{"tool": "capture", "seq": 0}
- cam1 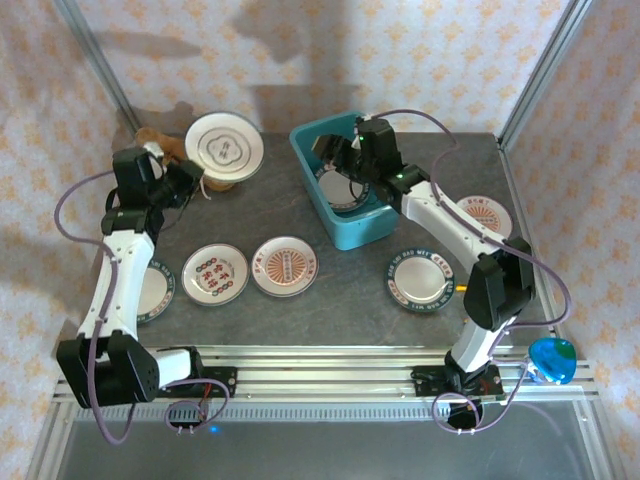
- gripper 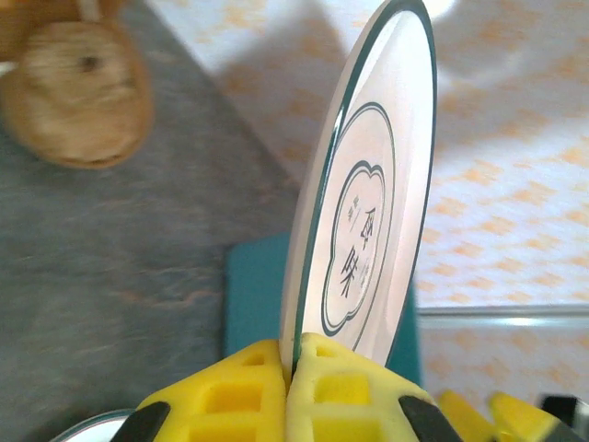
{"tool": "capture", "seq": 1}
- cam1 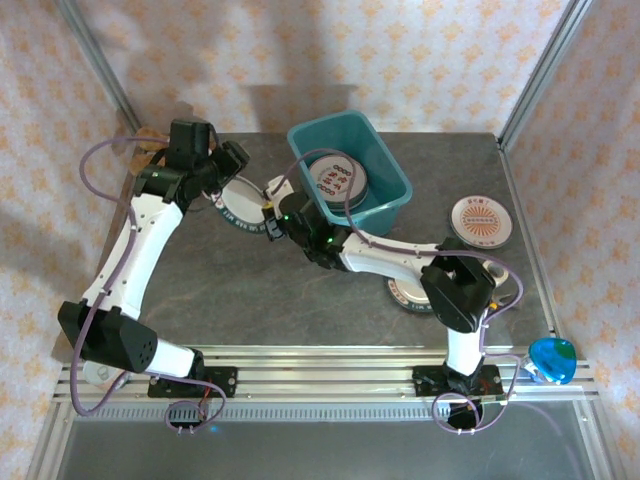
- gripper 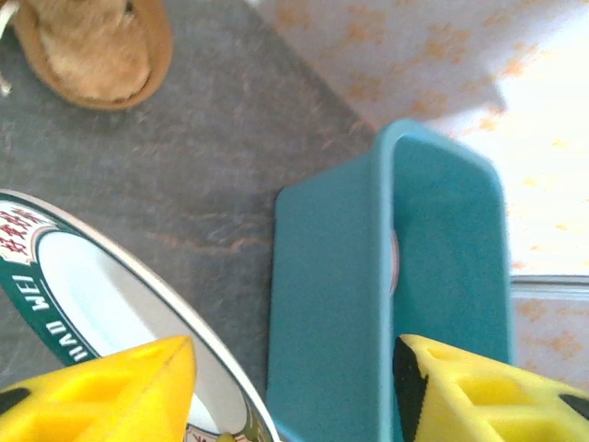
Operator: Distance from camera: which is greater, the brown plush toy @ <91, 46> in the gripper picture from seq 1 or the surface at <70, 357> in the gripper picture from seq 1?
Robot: The brown plush toy @ <91, 46> in the gripper picture from seq 1.
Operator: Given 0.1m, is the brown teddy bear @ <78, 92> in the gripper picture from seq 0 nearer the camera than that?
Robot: No.
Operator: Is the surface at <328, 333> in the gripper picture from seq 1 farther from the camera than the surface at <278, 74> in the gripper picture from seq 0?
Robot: No.
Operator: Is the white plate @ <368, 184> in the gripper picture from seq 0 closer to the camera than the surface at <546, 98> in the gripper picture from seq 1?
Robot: Yes.
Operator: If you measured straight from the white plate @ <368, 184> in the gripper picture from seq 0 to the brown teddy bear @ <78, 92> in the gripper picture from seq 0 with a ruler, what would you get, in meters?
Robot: About 0.222m.
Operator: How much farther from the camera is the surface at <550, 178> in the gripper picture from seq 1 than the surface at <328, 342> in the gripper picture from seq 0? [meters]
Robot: 0.458m.
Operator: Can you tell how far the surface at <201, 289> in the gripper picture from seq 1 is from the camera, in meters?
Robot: About 0.374m.
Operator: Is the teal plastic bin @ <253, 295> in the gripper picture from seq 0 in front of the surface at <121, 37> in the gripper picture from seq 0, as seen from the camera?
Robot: No.
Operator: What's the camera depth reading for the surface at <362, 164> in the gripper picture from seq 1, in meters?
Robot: About 0.326m.
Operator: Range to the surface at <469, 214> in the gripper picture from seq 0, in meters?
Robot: About 0.626m.
